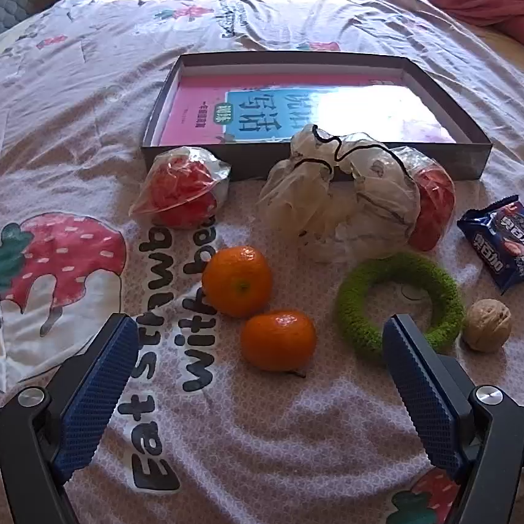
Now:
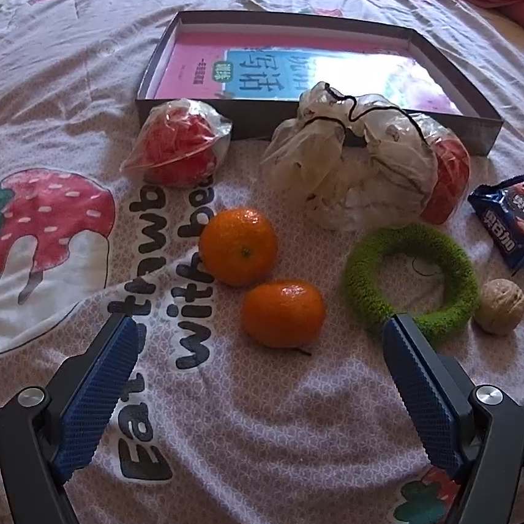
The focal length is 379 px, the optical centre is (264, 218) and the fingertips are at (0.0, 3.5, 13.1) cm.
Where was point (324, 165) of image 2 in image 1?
[312, 204]
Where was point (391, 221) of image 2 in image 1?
[378, 252]
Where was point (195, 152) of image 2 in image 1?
[196, 196]
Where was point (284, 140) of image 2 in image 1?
[277, 181]
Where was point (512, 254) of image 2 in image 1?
[501, 274]
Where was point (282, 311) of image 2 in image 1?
[274, 338]
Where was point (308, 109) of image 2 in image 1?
[297, 152]
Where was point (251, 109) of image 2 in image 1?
[249, 152]
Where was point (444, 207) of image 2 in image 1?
[431, 235]
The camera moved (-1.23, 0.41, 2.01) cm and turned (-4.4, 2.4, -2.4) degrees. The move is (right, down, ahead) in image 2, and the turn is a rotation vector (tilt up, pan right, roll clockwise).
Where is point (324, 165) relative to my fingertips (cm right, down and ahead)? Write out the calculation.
Same point in image 1: (312, 204)
Lens distortion: small
Without the rotation = (312, 204) rotated by (4.4, -2.4, 2.4) degrees = (297, 177)
Shift in x = 297 - 324 = -27 px
Pixels from centre = 297 - 264 = 33 px
Depth = (focal length × move right - pixels from centre × move ahead) / shift = (379 × (-1.23) - 33 × 2.01) / (-27) = (-466.17 - 66.33) / (-27) = -532.5 / (-27) = 19.7 cm
Right of the camera = (x - centre x) × depth / focal length = (324 - 264) × 19.7 / 379 = 3.1 cm
Down from the camera = (y - centre y) × depth / focal length = (165 - 218) × 19.7 / 379 = -2.8 cm
Offset = (right, down, depth) - fingertips = (3.1, -2.8, 19.7) - (0.0, 3.5, 13.1) = (3.1, -6.3, 6.6) cm
Would closing now pinch that exact spot? no
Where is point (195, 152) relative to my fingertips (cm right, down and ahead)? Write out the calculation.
Same point in image 1: (196, 196)
Lens distortion: too large to triangulate
Estimated depth ≈ 20.4 cm
Right of the camera = (x - centre x) × depth / focal length = (195 - 264) × 20.4 / 379 = -3.7 cm
Down from the camera = (y - centre y) × depth / focal length = (152 - 218) × 20.4 / 379 = -3.6 cm
Offset = (right, down, depth) - fingertips = (-3.7, -3.6, 20.4) - (0.0, 3.5, 13.1) = (-3.7, -7.1, 7.3) cm
Would closing now pinch that exact spot? no
